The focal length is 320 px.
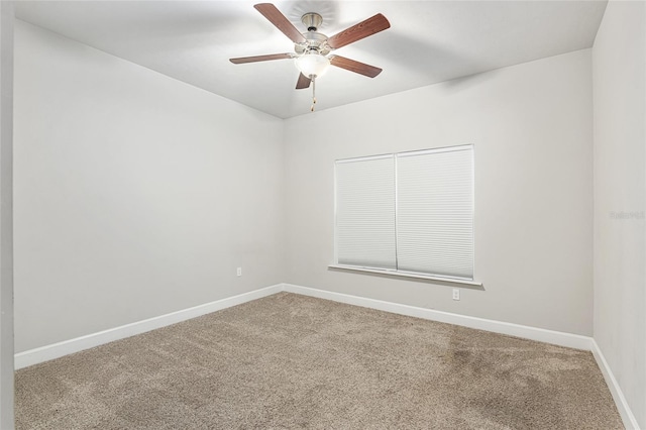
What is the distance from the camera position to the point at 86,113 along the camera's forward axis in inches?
110

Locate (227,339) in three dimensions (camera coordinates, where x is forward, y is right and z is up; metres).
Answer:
(3.04, -0.91, -1.19)

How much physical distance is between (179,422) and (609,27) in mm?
3780

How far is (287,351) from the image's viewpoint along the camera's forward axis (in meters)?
2.78

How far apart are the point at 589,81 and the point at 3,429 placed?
403 cm

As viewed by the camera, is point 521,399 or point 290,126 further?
point 290,126

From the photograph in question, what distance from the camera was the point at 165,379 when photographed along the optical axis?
2311mm

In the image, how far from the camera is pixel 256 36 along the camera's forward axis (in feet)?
8.56

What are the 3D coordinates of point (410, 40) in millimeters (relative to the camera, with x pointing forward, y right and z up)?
(2684, 738, 1472)

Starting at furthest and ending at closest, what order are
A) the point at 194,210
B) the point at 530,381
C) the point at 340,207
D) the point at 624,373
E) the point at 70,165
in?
the point at 340,207
the point at 194,210
the point at 70,165
the point at 530,381
the point at 624,373

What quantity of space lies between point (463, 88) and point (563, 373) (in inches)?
109

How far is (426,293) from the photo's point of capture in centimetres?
365

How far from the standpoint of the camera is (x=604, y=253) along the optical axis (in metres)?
2.40

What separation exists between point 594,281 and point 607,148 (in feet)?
3.89

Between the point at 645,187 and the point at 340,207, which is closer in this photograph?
the point at 645,187

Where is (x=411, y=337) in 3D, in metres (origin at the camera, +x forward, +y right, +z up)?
(3.08, 0.86, -1.19)

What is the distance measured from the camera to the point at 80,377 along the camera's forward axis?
92.0 inches

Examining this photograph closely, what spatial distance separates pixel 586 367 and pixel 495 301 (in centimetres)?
89

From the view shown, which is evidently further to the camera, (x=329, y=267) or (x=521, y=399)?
(x=329, y=267)

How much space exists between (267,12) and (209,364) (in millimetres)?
2550

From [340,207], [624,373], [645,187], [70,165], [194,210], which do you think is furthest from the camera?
[340,207]

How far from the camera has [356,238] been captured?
4254 mm

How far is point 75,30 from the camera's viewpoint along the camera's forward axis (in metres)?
2.57
